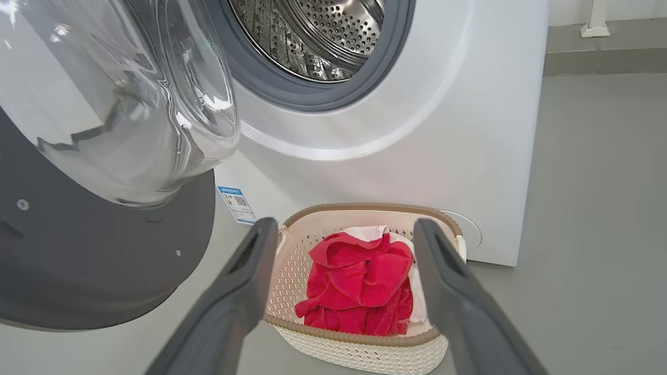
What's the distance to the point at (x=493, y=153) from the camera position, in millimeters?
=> roughly 433 mm
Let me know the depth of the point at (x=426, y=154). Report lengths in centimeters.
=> roughly 47.6 cm
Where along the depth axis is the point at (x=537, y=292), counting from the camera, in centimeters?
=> roughly 52.4 cm
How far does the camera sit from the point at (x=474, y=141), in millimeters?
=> roughly 434 mm
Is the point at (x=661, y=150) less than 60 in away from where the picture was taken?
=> yep
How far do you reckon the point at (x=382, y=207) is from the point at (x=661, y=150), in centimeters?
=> roughly 62.0 cm
